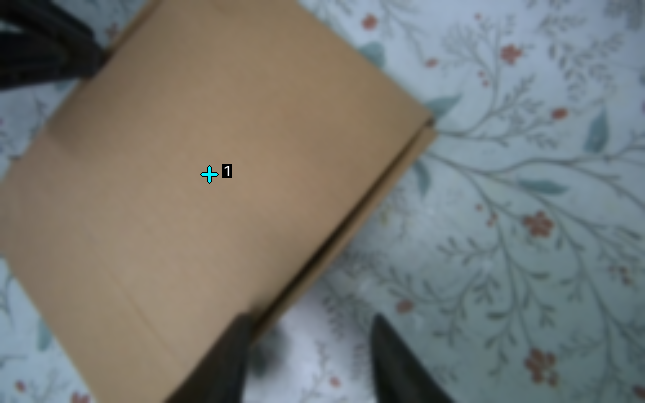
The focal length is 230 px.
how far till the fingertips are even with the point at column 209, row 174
3.9 centimetres more.
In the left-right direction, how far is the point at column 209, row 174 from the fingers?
My estimate is 4.6 centimetres to the left.
